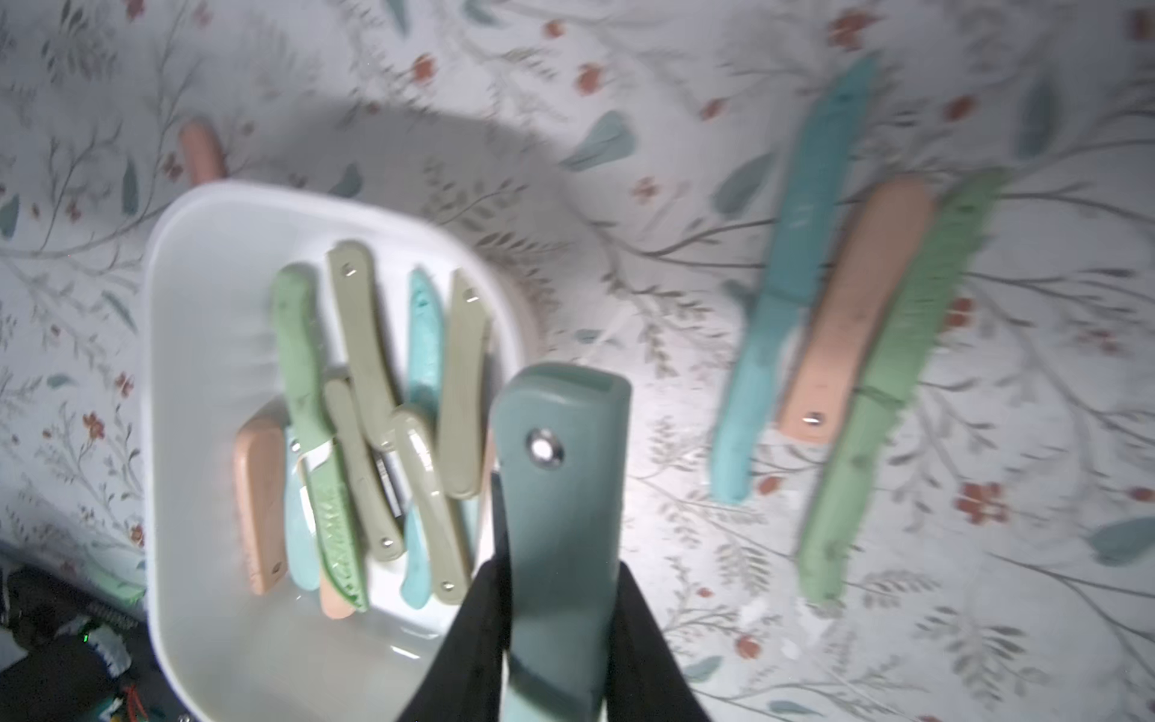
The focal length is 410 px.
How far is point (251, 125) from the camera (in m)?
0.211
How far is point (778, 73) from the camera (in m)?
0.157
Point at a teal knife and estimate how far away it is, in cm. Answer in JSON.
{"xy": [787, 281], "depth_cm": 16.4}
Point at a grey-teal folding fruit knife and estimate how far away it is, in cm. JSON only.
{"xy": [562, 475], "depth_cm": 7.0}
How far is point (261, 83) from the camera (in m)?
0.206
